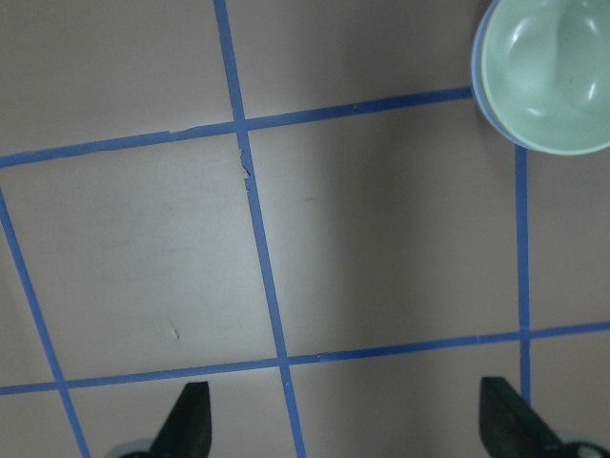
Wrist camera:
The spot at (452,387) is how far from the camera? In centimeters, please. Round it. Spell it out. forty-five centimetres
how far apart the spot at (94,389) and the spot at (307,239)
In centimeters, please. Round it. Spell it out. twenty-eight centimetres
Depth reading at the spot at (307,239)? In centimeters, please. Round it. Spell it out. forty-one centimetres
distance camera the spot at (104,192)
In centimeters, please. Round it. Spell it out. forty-one centimetres
